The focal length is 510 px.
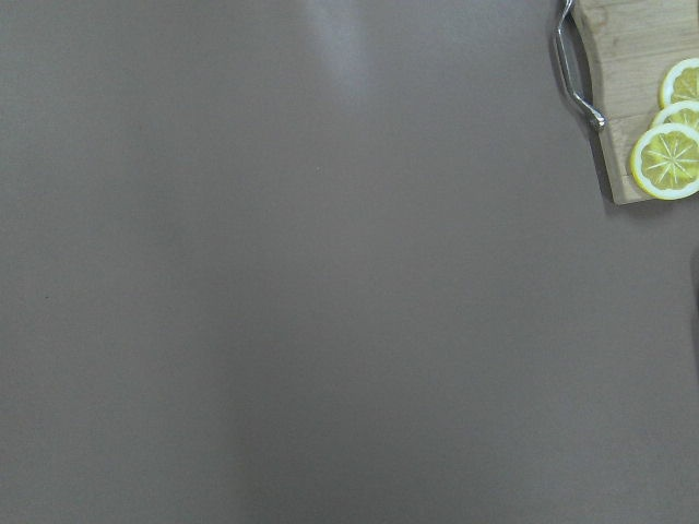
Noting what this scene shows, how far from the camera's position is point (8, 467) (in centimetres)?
37.7

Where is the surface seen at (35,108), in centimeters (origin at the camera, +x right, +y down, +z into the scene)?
(-24.4, -12.2, 39.3)

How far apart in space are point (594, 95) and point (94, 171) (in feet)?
1.285

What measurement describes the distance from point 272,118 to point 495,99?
0.580ft

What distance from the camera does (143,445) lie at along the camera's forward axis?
1.251 ft

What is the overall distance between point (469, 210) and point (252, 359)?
0.203 m

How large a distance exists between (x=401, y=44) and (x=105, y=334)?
322 millimetres

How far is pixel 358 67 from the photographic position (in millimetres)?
402

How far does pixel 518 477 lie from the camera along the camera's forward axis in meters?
0.387

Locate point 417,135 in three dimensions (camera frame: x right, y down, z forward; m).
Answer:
(0.053, -0.102, 0.400)

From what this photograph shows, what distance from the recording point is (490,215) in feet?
1.307

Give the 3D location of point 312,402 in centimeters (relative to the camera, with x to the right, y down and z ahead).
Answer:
(-2.8, 10.5, 38.7)

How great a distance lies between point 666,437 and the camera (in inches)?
15.43

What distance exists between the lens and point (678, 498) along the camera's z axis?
0.389 metres

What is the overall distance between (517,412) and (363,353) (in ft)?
0.416

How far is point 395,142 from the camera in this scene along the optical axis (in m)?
0.400

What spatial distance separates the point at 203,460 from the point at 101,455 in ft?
0.252

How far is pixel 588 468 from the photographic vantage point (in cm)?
38.9
